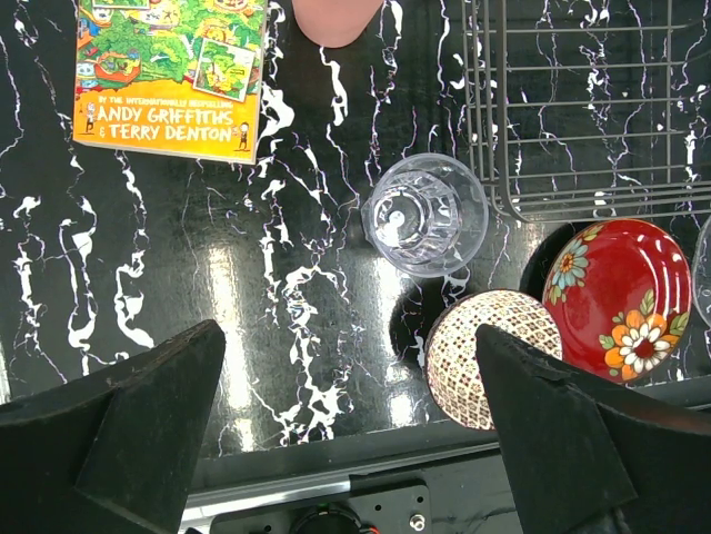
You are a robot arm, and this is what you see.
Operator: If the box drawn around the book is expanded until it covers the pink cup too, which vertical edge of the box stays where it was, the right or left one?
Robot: left
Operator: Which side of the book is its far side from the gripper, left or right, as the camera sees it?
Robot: left
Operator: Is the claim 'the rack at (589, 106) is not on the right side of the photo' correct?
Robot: no
